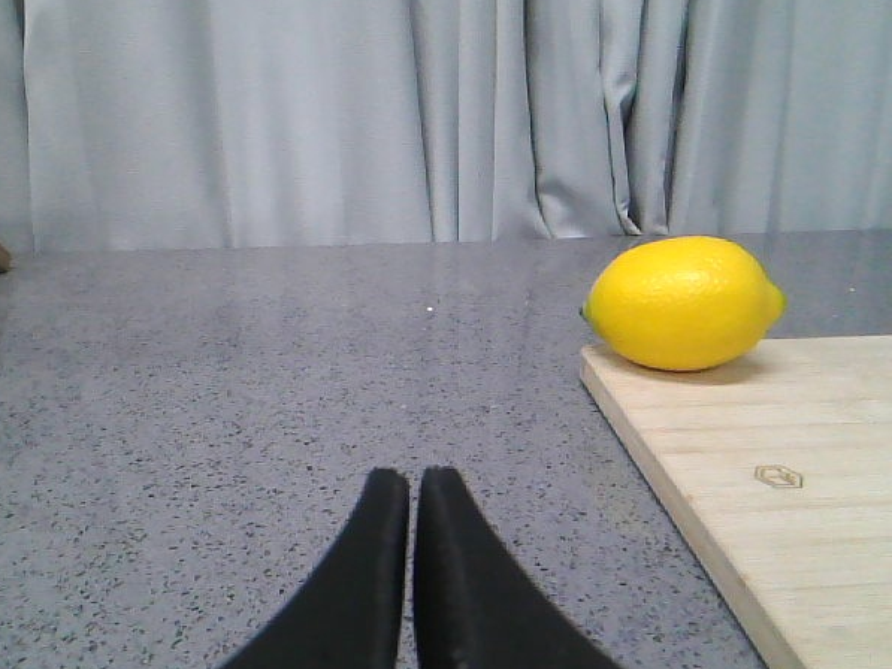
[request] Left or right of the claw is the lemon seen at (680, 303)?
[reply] right
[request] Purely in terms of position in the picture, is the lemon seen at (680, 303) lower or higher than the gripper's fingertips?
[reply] higher
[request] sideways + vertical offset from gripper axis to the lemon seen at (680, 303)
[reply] 0.13m right, then 0.05m down
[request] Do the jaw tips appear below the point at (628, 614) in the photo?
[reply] no
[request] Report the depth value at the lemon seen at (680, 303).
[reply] 0.34m
